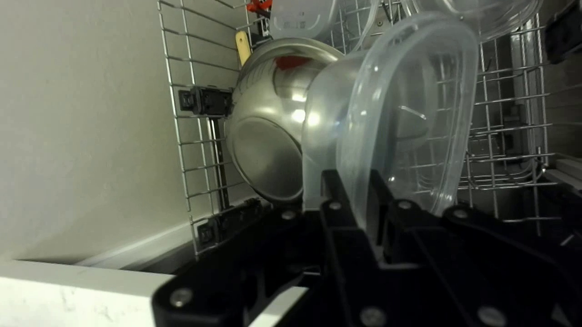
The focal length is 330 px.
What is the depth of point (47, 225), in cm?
44.0
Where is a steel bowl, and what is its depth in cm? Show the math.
Location: (282, 68)
Endpoints: (254, 188), (298, 39)
Span in pixels = √((298 − 254)² + (188 − 39)²) = 155 px
Actual span ≈ 21.5 cm
Depth = focal length × actual span / span in pixels = 330 × 21.5 / 155 = 45.8 cm
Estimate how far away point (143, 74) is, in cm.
56.9
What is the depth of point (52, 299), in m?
0.303
